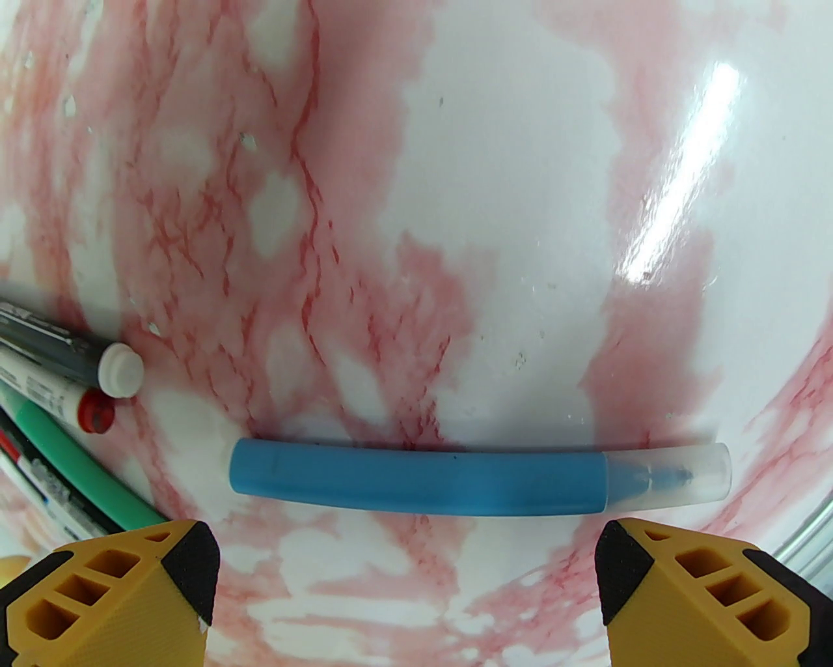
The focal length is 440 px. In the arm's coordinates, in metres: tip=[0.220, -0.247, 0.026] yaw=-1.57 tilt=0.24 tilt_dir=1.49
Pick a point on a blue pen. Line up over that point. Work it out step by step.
Blue pen: at (416, 476)
Going straight down, the gripper lands at: (390, 512)
Offset right in the picture ≈ 0.005 m
Offset up in the picture ≈ 0.010 m
Picture right, in the arm's axes = (cos(yaw), sin(yaw)) = (cos(-1.57), sin(-1.57)) = (0.001, -1.000)
Picture up, in the arm's axes = (-sin(yaw), cos(yaw)) = (1.000, 0.001)
Move = offset right × picture right + offset up × picture up = 0.005 × (0.001, -1.000) + 0.010 × (1.000, 0.001) = (0.010, -0.005) m
Target = tip + move = (0.220, -0.247) + (0.010, -0.005) = (0.230, -0.252) m
Length of the move = √(0.010² + (-0.005)²) = 0.011 m
Already lined up (within 0.02 m)? 0.011 < 0.02, so yes
